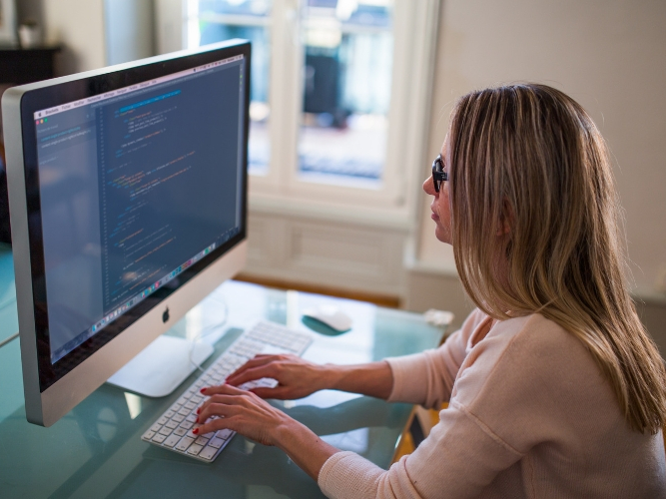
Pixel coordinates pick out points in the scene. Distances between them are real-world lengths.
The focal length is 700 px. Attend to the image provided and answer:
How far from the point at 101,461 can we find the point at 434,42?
185 centimetres

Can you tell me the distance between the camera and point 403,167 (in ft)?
9.86

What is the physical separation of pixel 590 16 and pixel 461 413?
183 centimetres

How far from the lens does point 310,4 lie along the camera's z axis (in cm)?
290

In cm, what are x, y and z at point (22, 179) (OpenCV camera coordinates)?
(-35, -8, 79)

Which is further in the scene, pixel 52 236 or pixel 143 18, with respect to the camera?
pixel 143 18

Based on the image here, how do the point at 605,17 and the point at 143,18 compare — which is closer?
the point at 605,17

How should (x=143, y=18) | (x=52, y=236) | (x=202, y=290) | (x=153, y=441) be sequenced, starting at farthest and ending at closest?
(x=143, y=18) → (x=202, y=290) → (x=153, y=441) → (x=52, y=236)

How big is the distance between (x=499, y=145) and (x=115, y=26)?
93.8 inches

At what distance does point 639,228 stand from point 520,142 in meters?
1.81

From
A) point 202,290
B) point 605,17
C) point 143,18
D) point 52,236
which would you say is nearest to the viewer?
point 52,236

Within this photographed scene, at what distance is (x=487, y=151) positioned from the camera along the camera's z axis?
88cm

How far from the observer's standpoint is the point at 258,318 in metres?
1.46

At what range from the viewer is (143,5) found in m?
2.98

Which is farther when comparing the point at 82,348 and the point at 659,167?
the point at 659,167

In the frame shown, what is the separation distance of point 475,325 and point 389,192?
74.8 inches

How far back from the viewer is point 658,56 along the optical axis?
2258 mm

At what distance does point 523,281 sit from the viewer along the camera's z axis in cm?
90

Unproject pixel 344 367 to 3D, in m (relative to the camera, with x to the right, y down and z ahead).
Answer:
(0.02, 0.21, 1.21)

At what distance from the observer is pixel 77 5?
2832mm

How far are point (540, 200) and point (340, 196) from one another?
2279 mm

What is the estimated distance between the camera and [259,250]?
3236 millimetres

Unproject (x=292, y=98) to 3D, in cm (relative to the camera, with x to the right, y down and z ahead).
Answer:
(-18, -66, 303)
